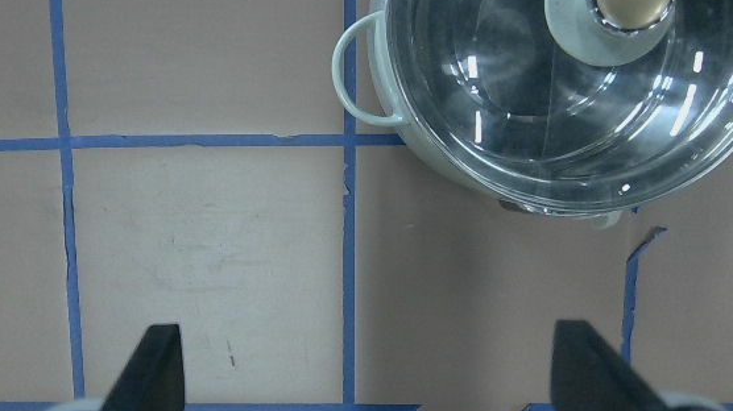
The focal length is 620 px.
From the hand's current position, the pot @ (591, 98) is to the right.
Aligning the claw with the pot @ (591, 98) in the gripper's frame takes 18.0 cm to the right and 4.3 cm up.
